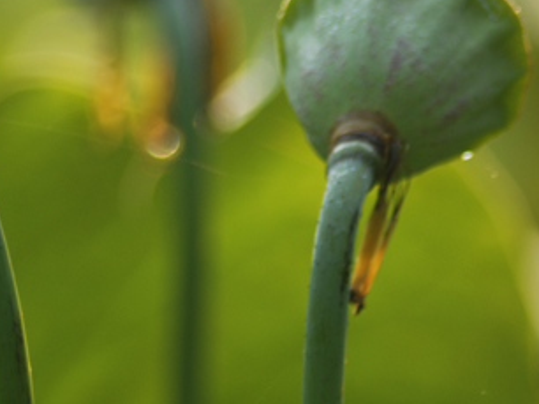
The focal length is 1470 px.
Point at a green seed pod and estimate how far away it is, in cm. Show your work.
Pixel: (402, 52)
Edge pixels: (280, 20), (525, 82)
Size in pixels = √((525 − 280)² + (82 − 20)²) = 253 px
Real size ≈ 4.7 cm
Depth = focal length × real size ÷ size in pixels = 1470 × 4.7 ÷ 253 = 27.3 cm
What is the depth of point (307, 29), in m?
0.278
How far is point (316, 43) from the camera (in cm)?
27.6
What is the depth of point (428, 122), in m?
0.273
